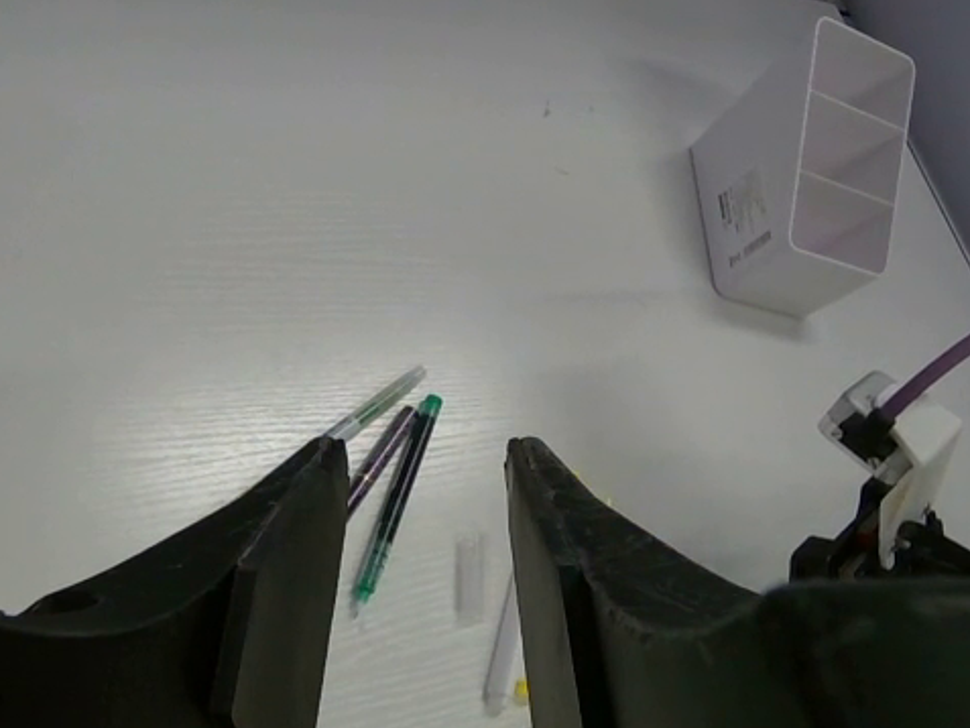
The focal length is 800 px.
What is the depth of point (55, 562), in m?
0.321
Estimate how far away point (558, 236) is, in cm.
52.3
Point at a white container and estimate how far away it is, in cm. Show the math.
Position in the image: (826, 224)
Endpoints: (773, 308), (817, 20)
Apparent size = sqrt((817 - 773)^2 + (308 - 20)^2) = 291 px
Physical size: about 19.5 cm
Distance from the camera = focal length * physical size / apparent size = 800 * 19.5 / 291 = 53.6 cm
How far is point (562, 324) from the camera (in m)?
0.494
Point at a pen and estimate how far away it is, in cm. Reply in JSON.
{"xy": [393, 509], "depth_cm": 39.0}
